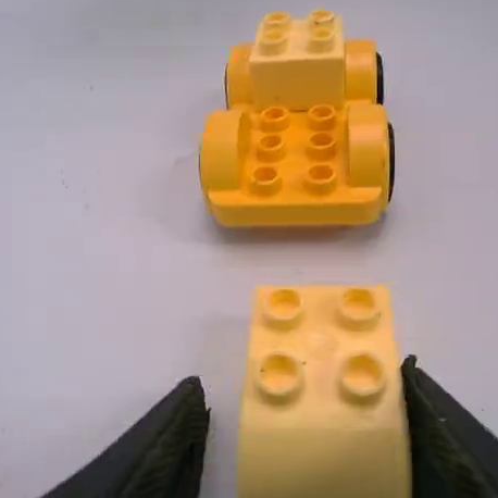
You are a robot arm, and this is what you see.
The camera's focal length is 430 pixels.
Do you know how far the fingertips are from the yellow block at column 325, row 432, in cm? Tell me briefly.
I estimate 1.8 cm.
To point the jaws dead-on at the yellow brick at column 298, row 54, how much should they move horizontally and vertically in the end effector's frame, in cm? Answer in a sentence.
Move the gripper 0.1 cm to the left and 6.6 cm up.
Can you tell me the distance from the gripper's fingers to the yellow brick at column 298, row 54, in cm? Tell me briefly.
It's 10.6 cm.
